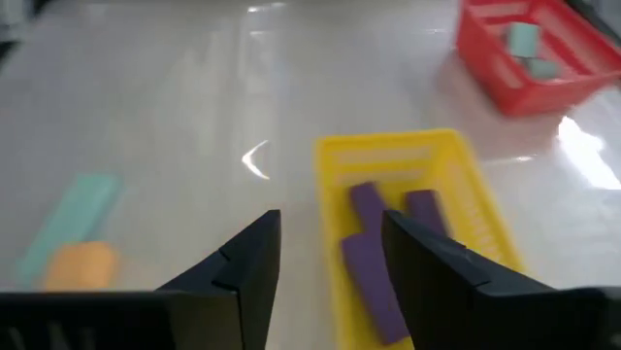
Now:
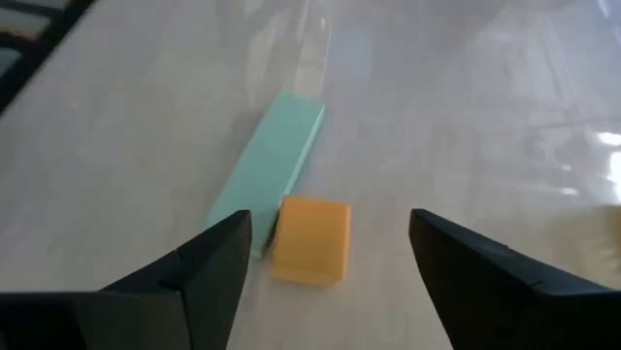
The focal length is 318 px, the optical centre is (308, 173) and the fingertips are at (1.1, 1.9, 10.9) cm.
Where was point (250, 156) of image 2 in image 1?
[50, 224]
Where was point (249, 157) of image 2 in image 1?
[49, 225]
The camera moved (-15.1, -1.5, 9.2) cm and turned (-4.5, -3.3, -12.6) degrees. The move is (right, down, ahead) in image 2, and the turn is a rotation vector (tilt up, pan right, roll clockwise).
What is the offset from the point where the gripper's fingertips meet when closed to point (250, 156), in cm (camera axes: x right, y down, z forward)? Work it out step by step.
In image 1: (50, 224)
Lens distortion: small
Without the rotation = (50, 224) rotated by (4.5, 3.3, 12.6) degrees = (78, 144)
Disparity in x = 78 − 250 = -172 px
Pixels from centre = 78 − 308 = -230 px
Depth = (focal length × move right − pixels from centre × move ahead) ÷ disparity = (318 × (-15.1) − (-230) × 9.2) ÷ (-172) = (-4801.8 − (-2116)) ÷ (-172) = -2685.8 ÷ (-172) = 15.6 cm
Right of the camera = (x − centre x) × depth ÷ focal length = (250 − 308) × 15.6 ÷ 318 = -2.8 cm
Down from the camera = (y − centre y) × depth ÷ focal length = (156 − 173) × 15.6 ÷ 318 = -0.8 cm
Offset = (right, down, depth) − fingertips = (-2.8, -0.8, 15.6) − (1.1, 1.9, 10.9) = (-3.9, -2.7, 4.7) cm
Would the fingertips close on that exact spot? no
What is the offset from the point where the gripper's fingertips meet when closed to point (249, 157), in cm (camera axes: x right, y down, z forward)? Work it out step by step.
In image 1: (49, 225)
Lens distortion: small
Without the rotation = (49, 225) rotated by (4.5, 3.3, 12.6) degrees = (77, 145)
Disparity in x = 77 − 249 = -172 px
Pixels from centre = 77 − 308 = -231 px
Depth = (focal length × move right − pixels from centre × move ahead) ÷ disparity = (318 × (-15.1) − (-231) × 9.2) ÷ (-172) = (-4801.8 − (-2125.2)) ÷ (-172) = -2676.6 ÷ (-172) = 15.6 cm
Right of the camera = (x − centre x) × depth ÷ focal length = (249 − 308) × 15.6 ÷ 318 = -2.9 cm
Down from the camera = (y − centre y) × depth ÷ focal length = (157 − 173) × 15.6 ÷ 318 = -0.8 cm
Offset = (right, down, depth) − fingertips = (-2.9, -0.8, 15.6) − (1.1, 1.9, 10.9) = (-4.0, -2.7, 4.7) cm
Would the fingertips close on that exact spot? no
